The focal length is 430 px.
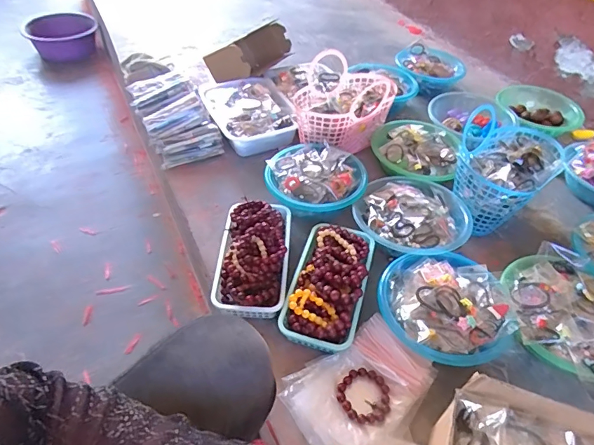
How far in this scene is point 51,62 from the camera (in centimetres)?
194.5

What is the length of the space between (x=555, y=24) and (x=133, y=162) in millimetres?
1381

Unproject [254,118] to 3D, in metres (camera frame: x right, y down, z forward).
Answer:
(-0.111, -0.272, 1.125)

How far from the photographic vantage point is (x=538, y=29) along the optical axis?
133.4cm

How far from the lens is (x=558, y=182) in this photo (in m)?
1.068

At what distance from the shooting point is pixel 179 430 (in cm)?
34.5

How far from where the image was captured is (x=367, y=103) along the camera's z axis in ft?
3.428

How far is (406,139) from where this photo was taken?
1064mm

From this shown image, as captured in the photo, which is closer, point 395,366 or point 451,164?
point 395,366

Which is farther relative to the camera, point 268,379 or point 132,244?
point 132,244

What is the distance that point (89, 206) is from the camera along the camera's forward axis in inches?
50.01

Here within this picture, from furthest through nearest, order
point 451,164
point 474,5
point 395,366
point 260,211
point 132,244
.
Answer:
point 474,5 → point 132,244 → point 451,164 → point 260,211 → point 395,366

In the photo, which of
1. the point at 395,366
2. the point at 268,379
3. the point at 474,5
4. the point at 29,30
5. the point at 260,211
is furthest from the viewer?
the point at 29,30

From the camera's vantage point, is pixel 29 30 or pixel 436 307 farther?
pixel 29 30

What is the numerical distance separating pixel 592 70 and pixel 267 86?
932 mm

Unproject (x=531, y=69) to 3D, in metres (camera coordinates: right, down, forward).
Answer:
(0.759, -0.494, 1.384)

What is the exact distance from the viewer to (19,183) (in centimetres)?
133.5

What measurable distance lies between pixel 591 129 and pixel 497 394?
104.5 centimetres

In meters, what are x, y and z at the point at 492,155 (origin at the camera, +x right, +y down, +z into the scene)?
(0.417, -0.142, 0.912)

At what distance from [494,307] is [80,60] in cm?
195.7

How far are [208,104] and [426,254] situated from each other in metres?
0.728

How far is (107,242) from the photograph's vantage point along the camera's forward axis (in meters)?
1.156

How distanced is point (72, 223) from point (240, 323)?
929mm
